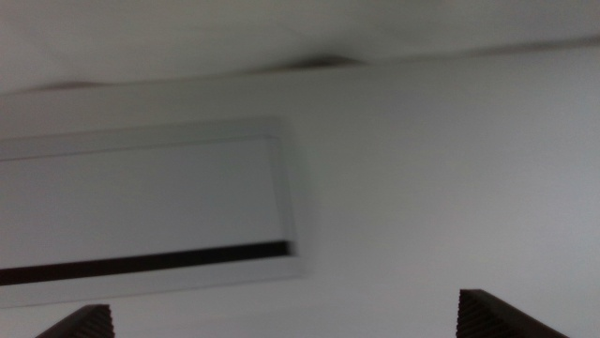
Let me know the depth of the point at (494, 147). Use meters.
0.354m

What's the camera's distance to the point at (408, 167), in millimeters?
356mm

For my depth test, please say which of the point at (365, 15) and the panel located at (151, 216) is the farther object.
the panel located at (151, 216)

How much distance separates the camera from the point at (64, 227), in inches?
13.7in

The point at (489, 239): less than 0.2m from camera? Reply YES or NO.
NO

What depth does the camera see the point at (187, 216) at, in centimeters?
35.0cm

